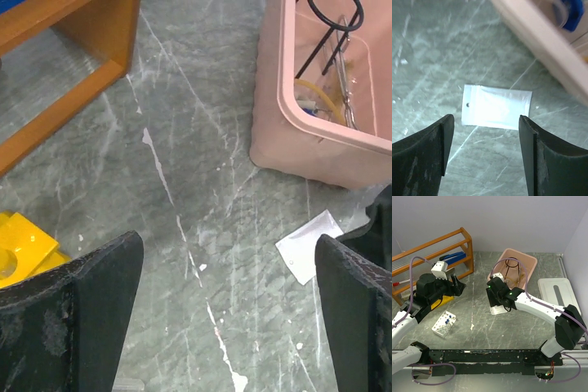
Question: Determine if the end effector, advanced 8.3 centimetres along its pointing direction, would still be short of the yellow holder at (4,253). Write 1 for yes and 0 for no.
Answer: 0

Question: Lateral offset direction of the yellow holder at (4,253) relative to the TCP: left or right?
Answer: Left

